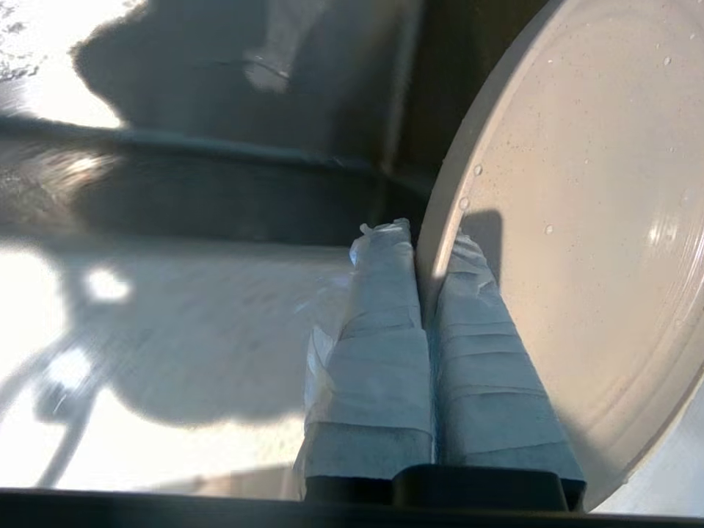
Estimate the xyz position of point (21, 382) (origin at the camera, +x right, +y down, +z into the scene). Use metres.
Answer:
(-0.116, 0.042, 0.169)

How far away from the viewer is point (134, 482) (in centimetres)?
19.4

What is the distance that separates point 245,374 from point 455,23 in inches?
12.47

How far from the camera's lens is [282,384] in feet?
0.683

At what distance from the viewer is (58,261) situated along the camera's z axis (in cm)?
16.5

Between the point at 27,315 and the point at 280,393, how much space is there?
0.323ft

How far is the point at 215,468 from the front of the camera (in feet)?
0.676

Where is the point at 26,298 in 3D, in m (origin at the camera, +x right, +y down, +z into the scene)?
(-0.109, 0.012, 0.163)

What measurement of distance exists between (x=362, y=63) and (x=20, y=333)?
0.326 meters

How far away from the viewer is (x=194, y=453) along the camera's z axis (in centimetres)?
20.1

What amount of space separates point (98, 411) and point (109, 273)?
0.179 feet

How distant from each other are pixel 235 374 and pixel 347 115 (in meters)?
0.267

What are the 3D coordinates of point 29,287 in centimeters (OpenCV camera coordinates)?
(-10.8, 0.8, 16.2)

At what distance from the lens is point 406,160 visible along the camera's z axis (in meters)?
0.417

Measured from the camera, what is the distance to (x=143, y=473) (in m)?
0.195

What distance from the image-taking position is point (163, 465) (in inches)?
7.76

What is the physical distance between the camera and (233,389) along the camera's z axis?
0.201 metres

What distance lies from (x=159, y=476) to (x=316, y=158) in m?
0.268
